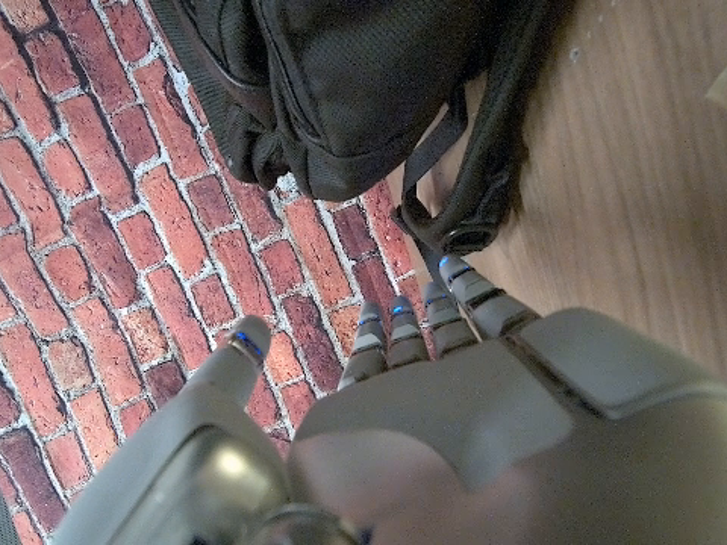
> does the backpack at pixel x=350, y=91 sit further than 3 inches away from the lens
Yep
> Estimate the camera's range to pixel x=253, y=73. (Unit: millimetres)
Roughly 152 millimetres
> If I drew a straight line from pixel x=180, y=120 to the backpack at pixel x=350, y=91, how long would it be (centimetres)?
Roughly 57.8 centimetres
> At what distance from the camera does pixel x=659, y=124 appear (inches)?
Roughly 4.6 inches
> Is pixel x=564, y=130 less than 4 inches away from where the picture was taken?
Nope
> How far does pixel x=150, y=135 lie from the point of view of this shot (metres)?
Roughly 0.572 metres
